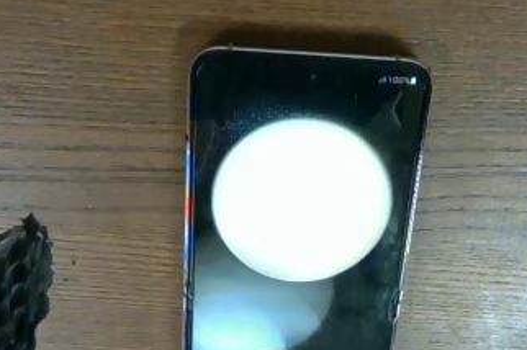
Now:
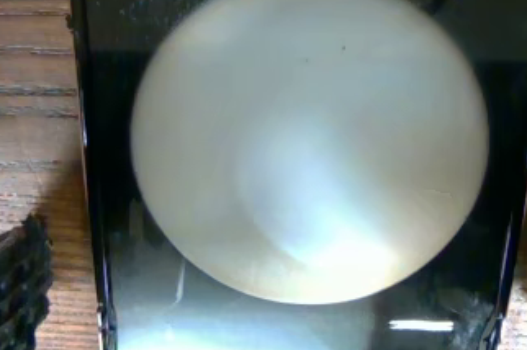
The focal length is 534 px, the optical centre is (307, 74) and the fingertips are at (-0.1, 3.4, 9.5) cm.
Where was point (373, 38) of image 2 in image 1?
[336, 148]
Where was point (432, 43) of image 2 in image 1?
[365, 151]
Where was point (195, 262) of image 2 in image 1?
[241, 259]
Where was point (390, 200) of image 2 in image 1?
[342, 228]
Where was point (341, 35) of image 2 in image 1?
[321, 147]
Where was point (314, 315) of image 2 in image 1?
[301, 288]
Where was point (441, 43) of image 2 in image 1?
[369, 151]
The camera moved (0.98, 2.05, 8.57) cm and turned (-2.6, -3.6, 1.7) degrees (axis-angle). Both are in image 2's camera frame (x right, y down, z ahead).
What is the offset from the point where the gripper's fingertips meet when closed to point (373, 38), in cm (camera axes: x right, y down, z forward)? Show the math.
Match in image 1: (336, 148)
Lens distortion: small
Without the rotation = (336, 148) rotated by (2.6, 3.6, -1.7) degrees = (371, 122)
Disparity in y = 122 - 38 = 84 px
Pixels from centre = 122 - 74 = 48 px
Depth = (focal length · move down - pixels from centre · move ahead) / disparity = (534 · 2.05 - 48 · 8.57) / 84 = (1094.7 - 411.36) / 84 = 683.34 / 84 = 8.1 cm
Right of the camera = (x - centre x) · depth / focal length = (373 - 307) · 8.1 / 534 = 1.0 cm
Down from the camera = (y - centre y) · depth / focal length = (38 - 74) · 8.1 / 534 = -0.5 cm
Offset = (right, down, depth) - fingertips = (1.0, -0.5, 8.1) - (-0.1, 3.4, 9.5) = (1.1, -3.9, -1.4) cm
Between the fingers? no
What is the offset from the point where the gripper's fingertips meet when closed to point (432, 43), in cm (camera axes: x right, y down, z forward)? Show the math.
Match in image 1: (365, 151)
Lens distortion: small
Without the rotation = (365, 151) rotated by (2.6, 3.6, -1.7) degrees = (401, 125)
Disparity in y = 125 - 43 = 82 px
Pixels from centre = 125 - 74 = 51 px
Depth = (focal length · move down - pixels from centre · move ahead) / disparity = (534 · 2.05 - 51 · 8.57) / 82 = (1094.7 - 437.07) / 82 = 657.63 / 82 = 8.0 cm
Right of the camera = (x - centre x) · depth / focal length = (432 - 307) · 8.0 / 534 = 1.9 cm
Down from the camera = (y - centre y) · depth / focal length = (43 - 74) · 8.0 / 534 = -0.5 cm
Offset = (right, down, depth) - fingertips = (1.9, -0.5, 8.0) - (-0.1, 3.4, 9.5) = (2.0, -3.9, -1.5) cm
Between the fingers? no
